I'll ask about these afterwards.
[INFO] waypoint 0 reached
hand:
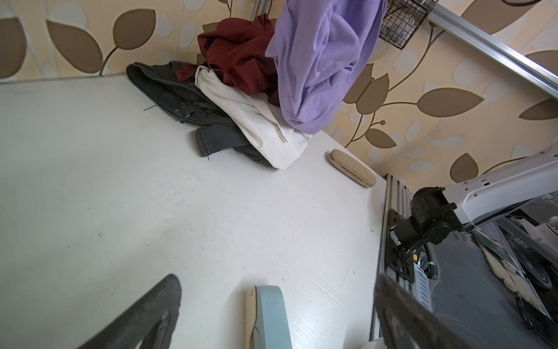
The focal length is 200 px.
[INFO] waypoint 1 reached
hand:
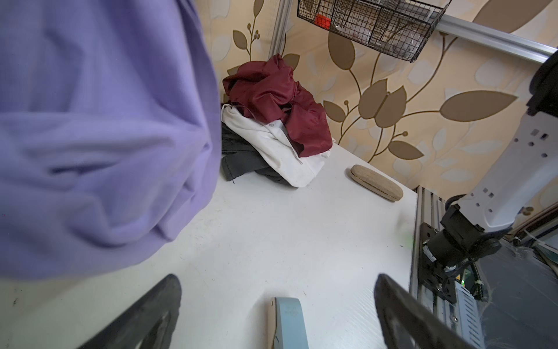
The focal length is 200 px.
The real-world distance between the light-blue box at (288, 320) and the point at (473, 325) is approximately 38.3 cm.
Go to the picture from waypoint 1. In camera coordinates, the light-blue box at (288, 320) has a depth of 24.0 cm.
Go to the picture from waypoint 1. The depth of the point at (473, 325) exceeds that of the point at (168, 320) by 27.7 cm.
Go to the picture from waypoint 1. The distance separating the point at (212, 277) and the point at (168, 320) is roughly 23.8 cm.
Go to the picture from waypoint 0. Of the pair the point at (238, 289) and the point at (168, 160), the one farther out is the point at (168, 160).
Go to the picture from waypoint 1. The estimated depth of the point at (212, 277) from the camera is 29.8 cm.
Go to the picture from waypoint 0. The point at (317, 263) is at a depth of 35.8 cm.
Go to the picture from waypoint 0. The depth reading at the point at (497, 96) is 53.1 cm.
